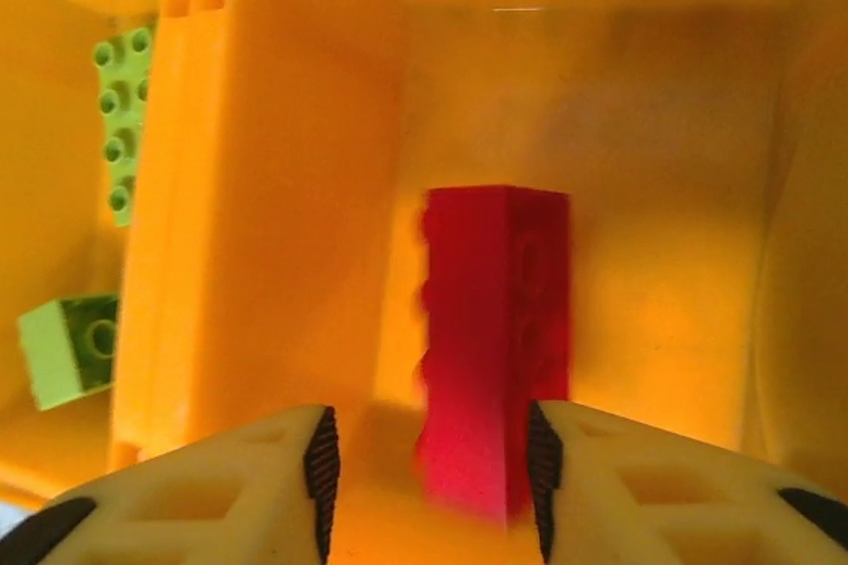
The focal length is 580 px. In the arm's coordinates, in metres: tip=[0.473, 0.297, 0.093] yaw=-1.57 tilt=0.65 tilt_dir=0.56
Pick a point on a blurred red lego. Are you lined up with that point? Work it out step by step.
Blurred red lego: at (492, 328)
Spot straight below the gripper: (469, 402)
Offset right in the picture ≈ 0.005 m
Offset up in the picture ≈ 0.014 m
Picture right, in the arm's axes = (cos(yaw), sin(yaw)) = (cos(-1.57), sin(-1.57)) = (0.001, -1.000)
Picture up, in the arm's axes = (-sin(yaw), cos(yaw)) = (1.000, 0.001)
Move = offset right * picture right + offset up * picture up = 0.005 * (0.001, -1.000) + 0.014 * (1.000, 0.001) = (0.014, -0.005) m
New position = tip + move = (0.473, 0.297) + (0.014, -0.005) = (0.487, 0.292) m
Distance to move = sqrt(0.014^2 + (-0.005)^2) = 0.015 m
Lined up (within 0.02 m)? 0.015 < 0.02, so yes
